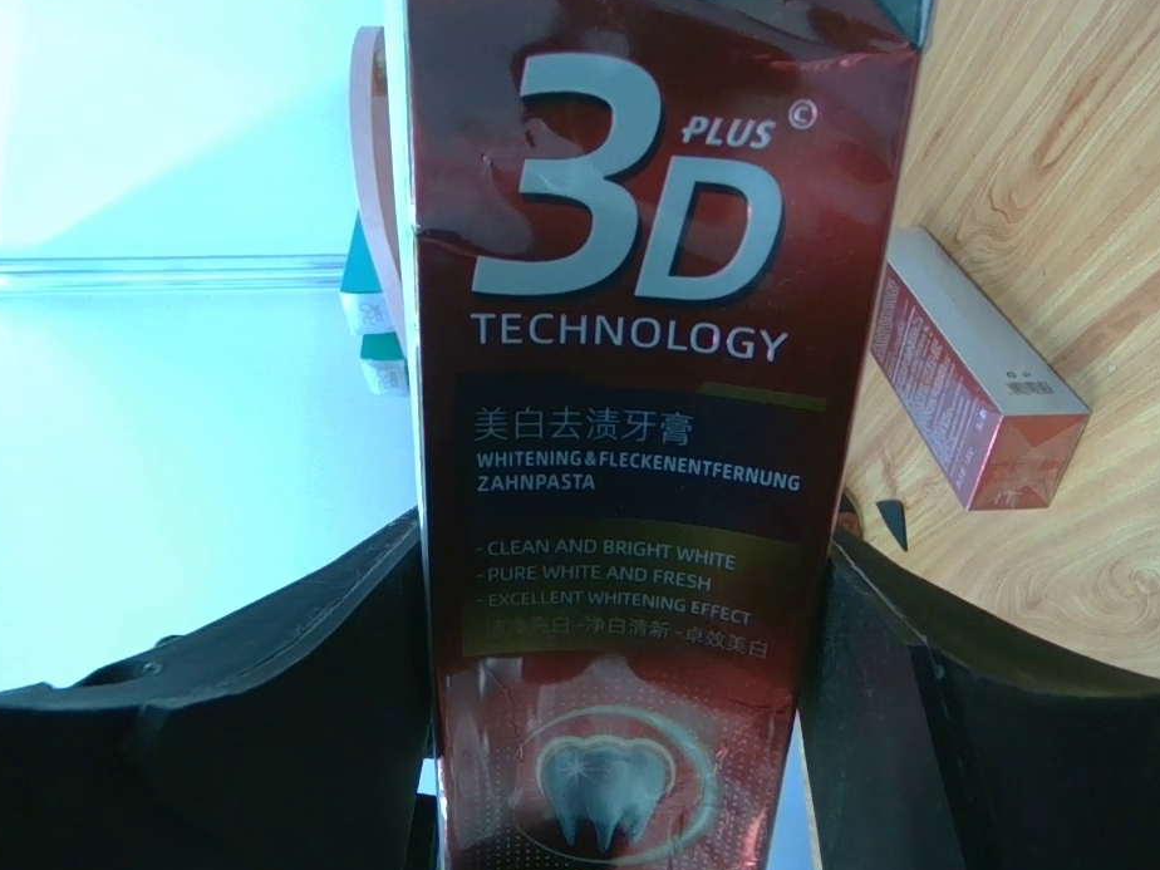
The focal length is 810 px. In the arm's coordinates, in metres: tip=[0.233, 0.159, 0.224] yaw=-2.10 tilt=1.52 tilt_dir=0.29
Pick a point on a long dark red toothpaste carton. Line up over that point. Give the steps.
Long dark red toothpaste carton: pixel (650, 129)
Spot straight below the gripper: right of the image
Error right in the image ≈ 0.054 m (measured parallel to the ground, though from here the point appears left of the landing spot)
Error up in the image ≈ 0.058 m
Image right, in the arm's axes = (cos(yaw), sin(yaw)) = (cos(-2.10), sin(-2.10)) = (-0.505, -0.863)
Image up, in the arm's axes = (-sin(yaw), cos(yaw)) = (0.863, -0.505)
Move = error right × image right + error up × image up = 0.054 × (-0.505, -0.863) + 0.058 × (0.863, -0.505) = (0.023, -0.076) m
Target = tip + move = (0.233, 0.159) + (0.023, -0.076) = (0.256, 0.083) m
Length of the move = √(0.023² + (-0.076)²) = 0.079 m
Lined up already (within 0.02 m)? 0.079 ≥ 0.02, so no
